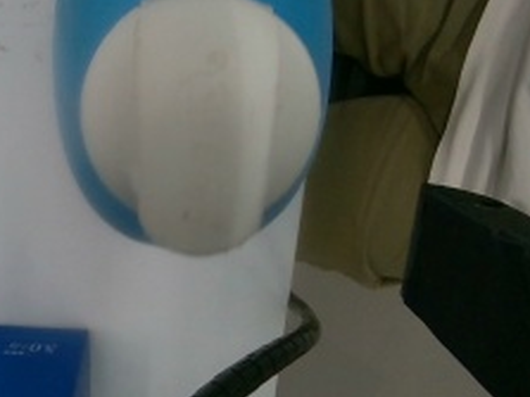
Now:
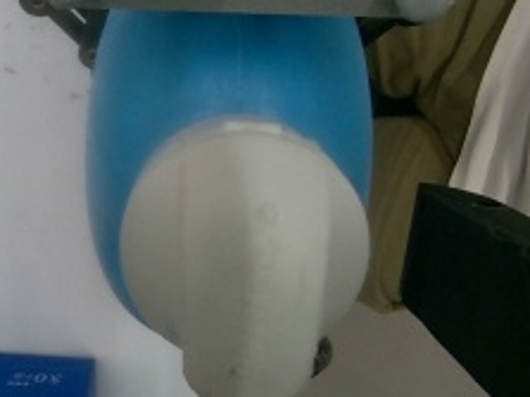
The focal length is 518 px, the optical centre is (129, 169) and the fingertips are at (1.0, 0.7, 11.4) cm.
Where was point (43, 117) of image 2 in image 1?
[36, 94]
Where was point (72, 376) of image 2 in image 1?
[66, 347]
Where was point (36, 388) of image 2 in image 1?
[31, 357]
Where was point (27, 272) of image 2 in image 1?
[21, 246]
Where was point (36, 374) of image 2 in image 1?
[31, 344]
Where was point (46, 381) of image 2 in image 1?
[41, 350]
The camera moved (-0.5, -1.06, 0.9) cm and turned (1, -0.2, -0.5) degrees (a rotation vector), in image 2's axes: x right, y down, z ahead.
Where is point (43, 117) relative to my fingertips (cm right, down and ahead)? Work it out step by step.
Match in image 1: (36, 94)
Lens distortion: small
Corrected for the turn = (36, 94) rotated by (-1, 0.2, 0.5) degrees = (39, 102)
Shift in y = 102 - 117 = -15 px
Pixels from centre = 102 - 169 = -67 px
Depth = (focal length * move down - pixels from centre * move ahead) / shift = (518 * (-1.06) - (-67) * 0.9) / (-15) = (-549.08 - (-60.3)) / (-15) = -488.78 / (-15) = 32.6 cm
Right of the camera = (x - centre x) * depth / focal length = (43 - 129) * 32.6 / 518 = -5.4 cm
Down from the camera = (y - centre y) * depth / focal length = (117 - 169) * 32.6 / 518 = -3.3 cm
Offset = (right, down, depth) - fingertips = (-5.4, -3.3, 32.6) - (1.0, 0.7, 11.4) = (-6.4, -4.0, 21.2) cm
Between the fingers? no
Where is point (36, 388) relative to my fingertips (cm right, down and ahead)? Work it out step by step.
Match in image 1: (31, 357)
Lens distortion: small
Corrected for the turn = (31, 357) rotated by (-1, 0.2, 0.5) degrees = (31, 366)
Shift in y = 366 - 388 = -22 px
Pixels from centre = 366 - 169 = 197 px
Depth = (focal length * move down - pixels from centre * move ahead) / shift = (518 * (-1.06) - 197 * 0.9) / (-22) = (-549.08 - 177.3) / (-22) = -726.38 / (-22) = 33.0 cm
Right of the camera ~ -5.9 cm
Down from the camera ~ 14.1 cm
Offset = (right, down, depth) - fingertips = (-5.9, 14.1, 33.0) - (1.0, 0.7, 11.4) = (-6.9, 13.4, 21.6) cm
Between the fingers? no
